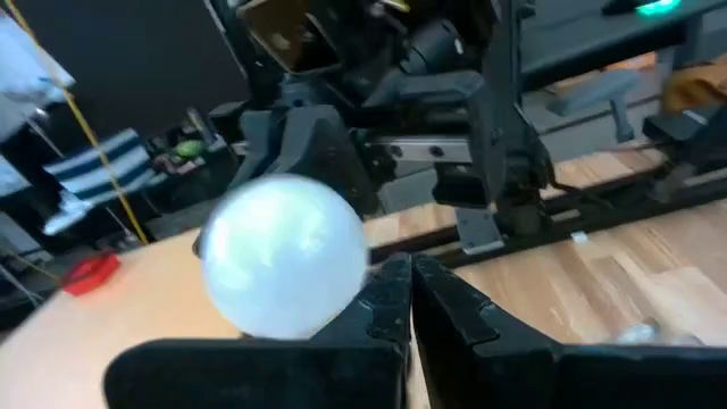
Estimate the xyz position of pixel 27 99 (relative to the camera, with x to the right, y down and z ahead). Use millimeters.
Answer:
(-2801, -898, 3008)

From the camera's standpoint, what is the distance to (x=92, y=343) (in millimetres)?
681

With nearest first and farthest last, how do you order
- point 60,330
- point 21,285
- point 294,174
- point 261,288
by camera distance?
1. point 261,288
2. point 294,174
3. point 60,330
4. point 21,285

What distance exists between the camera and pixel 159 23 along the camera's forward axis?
279.5cm

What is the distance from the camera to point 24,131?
3.091 metres

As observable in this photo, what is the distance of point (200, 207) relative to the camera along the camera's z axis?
328.7 centimetres

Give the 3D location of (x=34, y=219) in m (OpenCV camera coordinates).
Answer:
(-2.945, 0.104, 3.224)

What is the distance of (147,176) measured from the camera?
186.4cm

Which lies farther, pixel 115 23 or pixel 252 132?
pixel 115 23

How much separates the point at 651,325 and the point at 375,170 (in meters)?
0.323

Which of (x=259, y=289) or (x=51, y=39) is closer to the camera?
(x=259, y=289)

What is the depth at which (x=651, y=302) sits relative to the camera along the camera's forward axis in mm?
346

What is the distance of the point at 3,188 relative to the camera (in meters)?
2.949

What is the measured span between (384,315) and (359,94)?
0.131m

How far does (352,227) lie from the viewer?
0.425 feet

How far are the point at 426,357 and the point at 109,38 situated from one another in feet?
12.003

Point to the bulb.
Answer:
(285, 256)

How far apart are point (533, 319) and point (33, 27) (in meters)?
3.909
